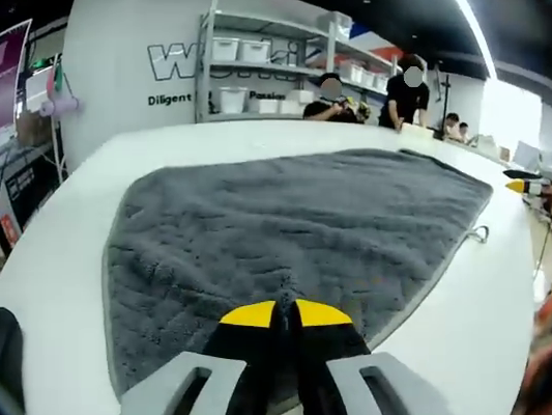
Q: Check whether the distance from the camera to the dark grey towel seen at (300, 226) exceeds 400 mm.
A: No
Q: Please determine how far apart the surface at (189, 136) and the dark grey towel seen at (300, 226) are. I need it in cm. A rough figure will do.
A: 58
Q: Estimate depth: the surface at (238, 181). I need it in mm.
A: 282
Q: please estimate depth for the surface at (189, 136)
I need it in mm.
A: 630
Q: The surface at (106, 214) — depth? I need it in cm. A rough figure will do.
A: 20
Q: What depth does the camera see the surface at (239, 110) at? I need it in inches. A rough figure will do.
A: 89
